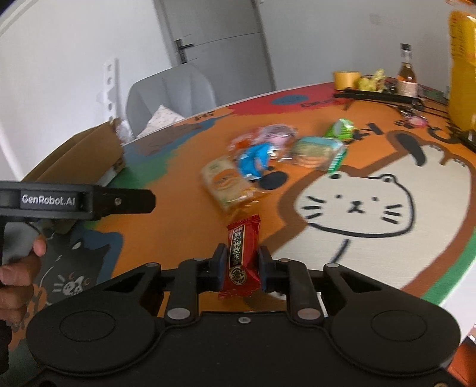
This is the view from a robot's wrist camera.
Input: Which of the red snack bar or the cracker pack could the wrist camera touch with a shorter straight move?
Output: The red snack bar
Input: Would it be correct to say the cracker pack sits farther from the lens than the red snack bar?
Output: Yes
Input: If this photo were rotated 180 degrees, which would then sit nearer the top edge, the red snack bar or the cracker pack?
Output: The red snack bar
